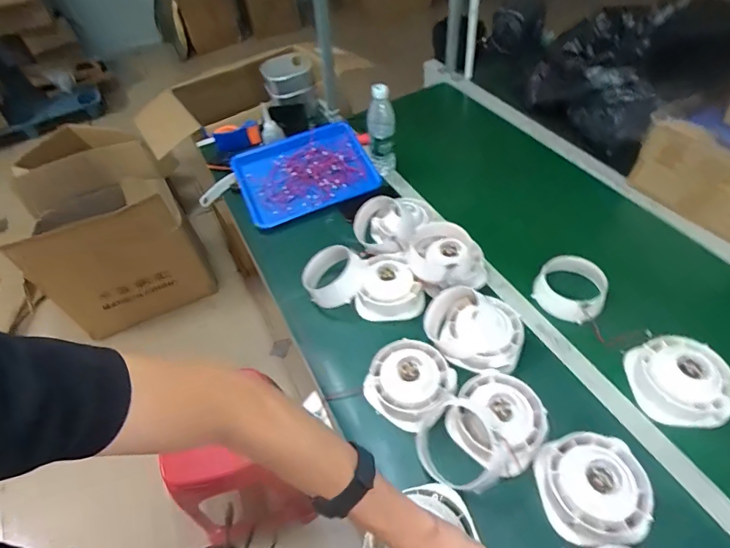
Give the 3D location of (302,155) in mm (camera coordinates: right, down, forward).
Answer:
(-169, -317, 1140)

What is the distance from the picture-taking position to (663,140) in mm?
886

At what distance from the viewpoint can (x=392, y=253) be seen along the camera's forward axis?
887mm

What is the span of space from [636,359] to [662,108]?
562 millimetres

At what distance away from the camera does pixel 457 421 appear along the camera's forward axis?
66.2 centimetres

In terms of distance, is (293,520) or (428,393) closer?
(428,393)

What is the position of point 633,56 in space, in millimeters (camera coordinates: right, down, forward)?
(607, -490, 960)

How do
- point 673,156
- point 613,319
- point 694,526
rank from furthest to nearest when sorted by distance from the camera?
point 613,319 → point 673,156 → point 694,526

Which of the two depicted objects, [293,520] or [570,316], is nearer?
[570,316]

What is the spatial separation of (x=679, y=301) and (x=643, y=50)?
0.581 m

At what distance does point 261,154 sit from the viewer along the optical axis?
1140 mm

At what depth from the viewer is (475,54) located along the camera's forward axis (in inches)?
55.05

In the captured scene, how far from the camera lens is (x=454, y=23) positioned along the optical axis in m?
1.313

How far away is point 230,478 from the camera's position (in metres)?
0.996

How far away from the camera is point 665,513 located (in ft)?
1.959

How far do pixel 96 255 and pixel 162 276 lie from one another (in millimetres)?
245

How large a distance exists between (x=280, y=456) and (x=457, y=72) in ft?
4.697

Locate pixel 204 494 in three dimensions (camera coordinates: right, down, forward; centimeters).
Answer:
(-37.4, 51.4, 99.3)

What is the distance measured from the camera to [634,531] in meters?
0.549

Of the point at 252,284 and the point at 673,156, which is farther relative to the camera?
the point at 252,284

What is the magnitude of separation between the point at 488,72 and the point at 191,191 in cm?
178.0

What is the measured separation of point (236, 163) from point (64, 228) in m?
0.689

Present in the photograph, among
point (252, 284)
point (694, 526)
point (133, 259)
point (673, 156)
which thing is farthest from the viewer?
point (252, 284)
